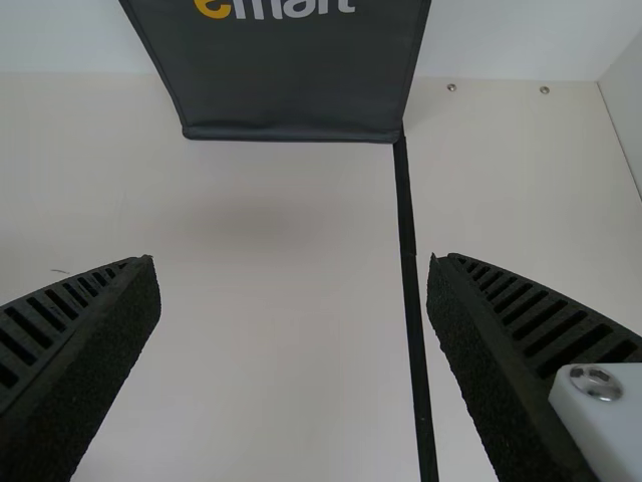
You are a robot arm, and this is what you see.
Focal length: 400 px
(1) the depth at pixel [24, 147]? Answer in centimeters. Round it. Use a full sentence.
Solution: The camera sees pixel [24, 147] at a depth of 53 centimeters.
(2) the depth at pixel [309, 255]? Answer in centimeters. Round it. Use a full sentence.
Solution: The camera sees pixel [309, 255] at a depth of 47 centimeters.
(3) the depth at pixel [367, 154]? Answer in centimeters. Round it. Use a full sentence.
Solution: The camera sees pixel [367, 154] at a depth of 53 centimeters.
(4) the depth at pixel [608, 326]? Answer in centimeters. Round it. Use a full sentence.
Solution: The camera sees pixel [608, 326] at a depth of 8 centimeters.
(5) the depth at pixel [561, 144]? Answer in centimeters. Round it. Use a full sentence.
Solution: The camera sees pixel [561, 144] at a depth of 54 centimeters.
